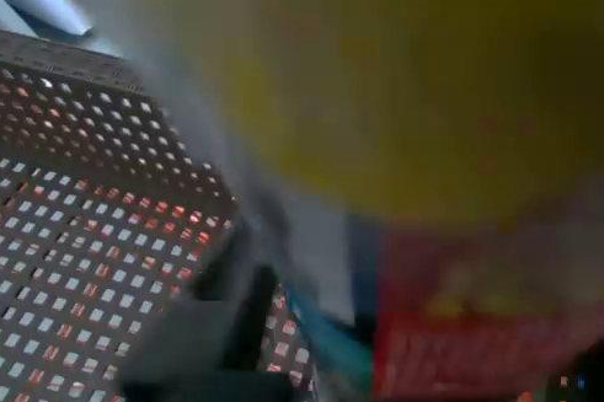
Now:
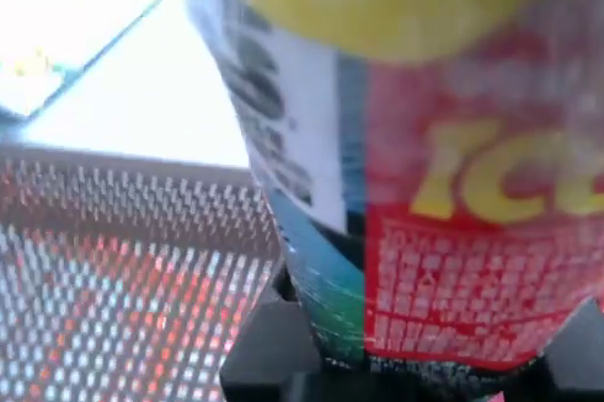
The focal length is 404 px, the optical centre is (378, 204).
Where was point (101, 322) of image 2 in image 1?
[123, 309]
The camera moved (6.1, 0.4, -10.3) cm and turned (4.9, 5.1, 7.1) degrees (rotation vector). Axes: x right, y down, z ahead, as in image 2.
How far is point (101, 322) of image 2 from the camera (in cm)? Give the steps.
Same point in image 1: (123, 309)
Lens distortion: small
With the camera's turn undone = (123, 309) rotated by (-4.9, -5.1, -7.1) degrees = (80, 391)
Parallax in y = 391 - 322 = 69 px
Pixels from centre = 391 - 204 = 187 px
Depth = (focal length · move down - pixels from centre · move ahead) / parallax = (404 · 0.4 - 187 · (-10.3)) / 69 = (161.6 - (-1926.1)) / 69 = 2087.7 / 69 = 30.3 cm
